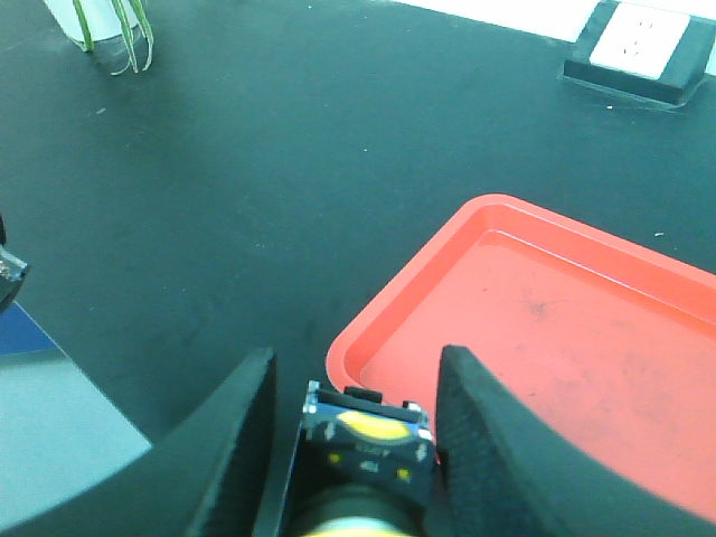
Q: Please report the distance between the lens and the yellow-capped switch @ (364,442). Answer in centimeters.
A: 11.7
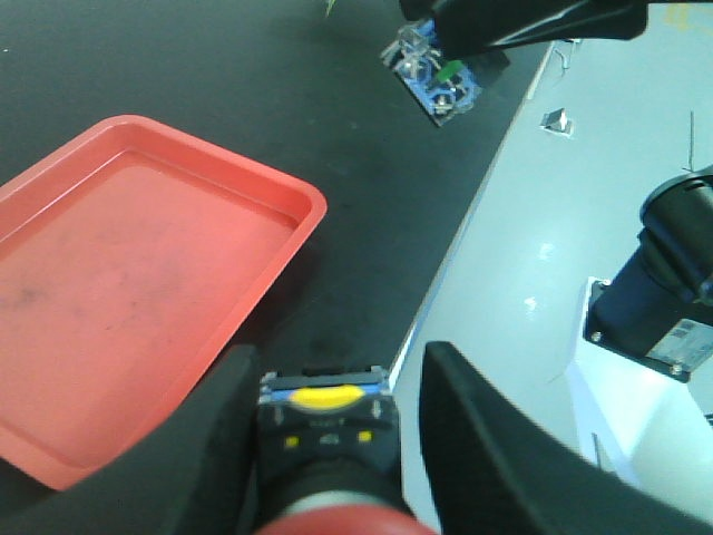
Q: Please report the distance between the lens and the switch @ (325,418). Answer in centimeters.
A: 10.8
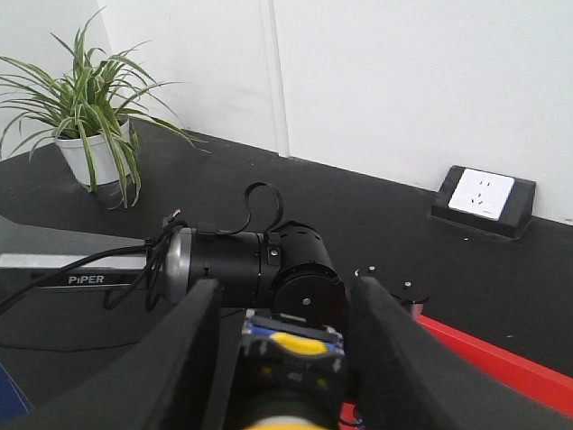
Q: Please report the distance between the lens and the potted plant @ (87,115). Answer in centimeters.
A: 100.0
